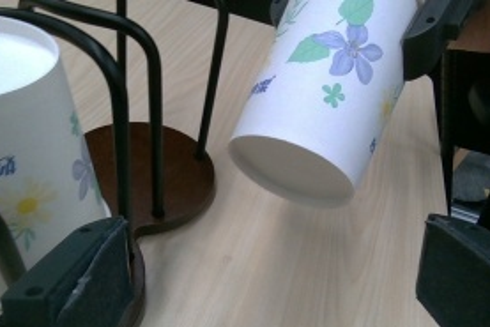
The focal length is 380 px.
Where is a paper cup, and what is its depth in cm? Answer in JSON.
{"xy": [329, 83], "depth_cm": 13.1}
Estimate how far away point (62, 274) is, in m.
0.069
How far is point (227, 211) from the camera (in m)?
0.268
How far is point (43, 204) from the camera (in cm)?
12.2
